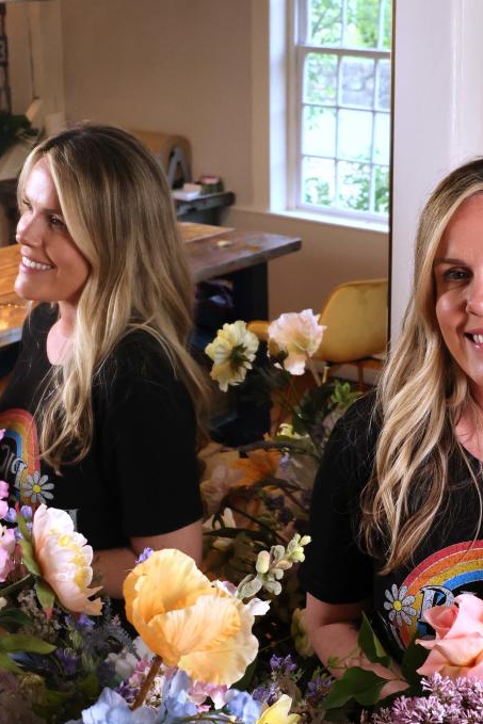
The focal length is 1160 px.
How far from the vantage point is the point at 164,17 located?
1.42 metres

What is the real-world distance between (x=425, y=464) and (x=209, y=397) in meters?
0.31

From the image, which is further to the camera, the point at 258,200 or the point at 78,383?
the point at 258,200

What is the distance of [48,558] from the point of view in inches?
43.1

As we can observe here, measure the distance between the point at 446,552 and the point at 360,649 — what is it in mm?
183

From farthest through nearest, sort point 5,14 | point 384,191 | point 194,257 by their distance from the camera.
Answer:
1. point 384,191
2. point 194,257
3. point 5,14

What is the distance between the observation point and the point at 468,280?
1.48 meters

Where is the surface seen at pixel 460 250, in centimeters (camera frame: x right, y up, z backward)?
(28, 14, -147)

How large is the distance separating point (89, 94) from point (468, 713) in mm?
769

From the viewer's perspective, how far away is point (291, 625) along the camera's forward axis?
1735 mm

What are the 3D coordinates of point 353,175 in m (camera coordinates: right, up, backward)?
(0.18, 0.29, -1.81)

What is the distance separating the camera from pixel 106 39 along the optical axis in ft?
4.35

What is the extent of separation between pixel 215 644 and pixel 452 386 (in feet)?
2.33

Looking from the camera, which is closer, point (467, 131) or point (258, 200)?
point (258, 200)

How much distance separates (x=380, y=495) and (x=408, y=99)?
75 centimetres

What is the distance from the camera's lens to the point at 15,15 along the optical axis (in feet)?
3.92

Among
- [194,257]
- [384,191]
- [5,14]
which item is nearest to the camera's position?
[5,14]

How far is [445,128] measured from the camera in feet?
6.54

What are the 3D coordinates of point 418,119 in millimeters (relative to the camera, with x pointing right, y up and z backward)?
(301, 411, -1965)

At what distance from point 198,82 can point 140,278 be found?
283mm

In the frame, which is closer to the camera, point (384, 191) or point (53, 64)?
point (53, 64)

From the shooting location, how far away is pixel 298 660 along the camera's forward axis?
1697 mm

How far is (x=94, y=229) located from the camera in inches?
51.7
